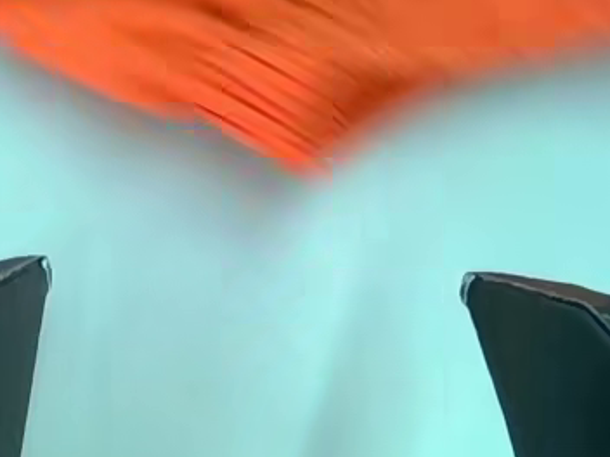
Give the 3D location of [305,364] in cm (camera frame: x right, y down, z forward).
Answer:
(0.0, 3.0, 15.2)

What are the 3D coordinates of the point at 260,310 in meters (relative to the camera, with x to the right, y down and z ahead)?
(-0.010, 0.018, 0.152)

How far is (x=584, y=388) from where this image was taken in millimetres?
77

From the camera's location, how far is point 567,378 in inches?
3.17

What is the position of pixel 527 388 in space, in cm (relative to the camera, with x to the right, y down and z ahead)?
(2.7, 2.0, 9.0)

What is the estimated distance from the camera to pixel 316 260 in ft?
0.504

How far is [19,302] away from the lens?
0.082 m

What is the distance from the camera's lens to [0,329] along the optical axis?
74 mm

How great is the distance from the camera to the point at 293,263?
0.500 feet

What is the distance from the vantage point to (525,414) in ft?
0.296

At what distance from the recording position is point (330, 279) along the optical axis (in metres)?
0.154

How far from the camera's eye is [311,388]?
15.2 cm
